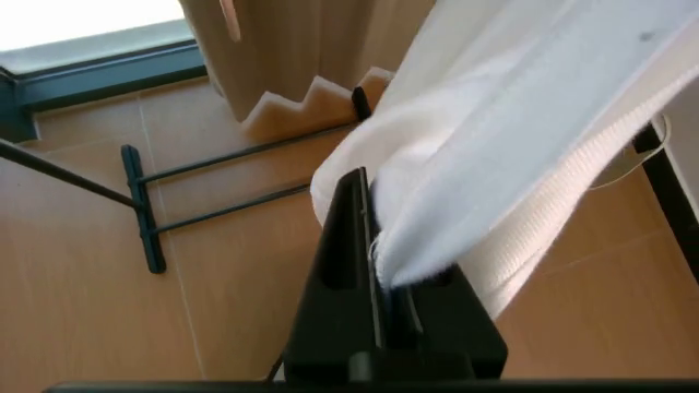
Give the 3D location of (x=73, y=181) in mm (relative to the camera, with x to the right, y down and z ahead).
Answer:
(-558, -32, 735)

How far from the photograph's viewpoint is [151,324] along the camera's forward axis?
103.9cm

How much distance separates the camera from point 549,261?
1.241 metres

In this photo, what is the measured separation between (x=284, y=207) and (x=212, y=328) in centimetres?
41.7

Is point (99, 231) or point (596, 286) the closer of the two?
point (99, 231)

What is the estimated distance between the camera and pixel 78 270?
104.1 centimetres

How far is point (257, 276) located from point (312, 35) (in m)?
0.713

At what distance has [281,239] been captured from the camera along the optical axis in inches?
44.72

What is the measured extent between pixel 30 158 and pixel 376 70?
99.5 cm

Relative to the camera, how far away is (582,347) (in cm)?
119.5

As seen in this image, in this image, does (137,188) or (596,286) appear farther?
(596,286)

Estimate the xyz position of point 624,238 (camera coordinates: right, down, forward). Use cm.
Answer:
(103.0, 15.1, 130.5)

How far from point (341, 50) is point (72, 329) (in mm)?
1106

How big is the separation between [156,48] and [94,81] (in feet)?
0.679

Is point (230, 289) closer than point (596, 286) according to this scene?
Yes

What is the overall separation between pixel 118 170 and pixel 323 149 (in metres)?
0.639

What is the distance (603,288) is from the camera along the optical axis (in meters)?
1.249

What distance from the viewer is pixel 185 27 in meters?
1.078

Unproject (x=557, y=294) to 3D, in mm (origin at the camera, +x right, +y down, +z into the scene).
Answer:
(734, 334, 1225)

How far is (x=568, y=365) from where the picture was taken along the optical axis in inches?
46.19

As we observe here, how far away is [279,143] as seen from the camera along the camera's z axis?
46.14 inches
